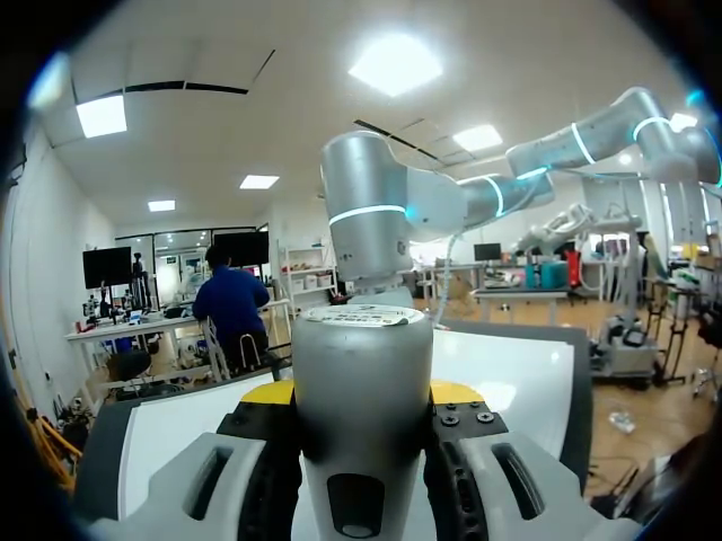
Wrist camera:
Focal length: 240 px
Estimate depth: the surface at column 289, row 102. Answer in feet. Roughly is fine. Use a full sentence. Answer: The depth of the surface at column 289, row 102 is 6 ft.
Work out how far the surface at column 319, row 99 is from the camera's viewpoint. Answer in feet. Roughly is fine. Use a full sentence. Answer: The surface at column 319, row 99 appears at a camera distance of 6 ft.
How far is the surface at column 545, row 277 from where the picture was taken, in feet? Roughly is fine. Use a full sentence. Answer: The depth at the surface at column 545, row 277 is 4 ft.
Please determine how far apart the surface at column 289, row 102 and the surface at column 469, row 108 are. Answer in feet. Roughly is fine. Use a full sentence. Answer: The distance separating the surface at column 289, row 102 and the surface at column 469, row 108 is roughly 6 ft.
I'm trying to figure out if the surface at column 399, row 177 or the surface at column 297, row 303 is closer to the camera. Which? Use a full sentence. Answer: Of the two, the surface at column 399, row 177 and the surface at column 297, row 303, the one nearest the camera is the surface at column 399, row 177.
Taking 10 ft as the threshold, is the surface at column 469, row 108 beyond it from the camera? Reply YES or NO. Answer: NO
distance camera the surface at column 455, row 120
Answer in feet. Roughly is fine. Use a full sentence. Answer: From where the picture was taken, the surface at column 455, row 120 is about 7 ft away.
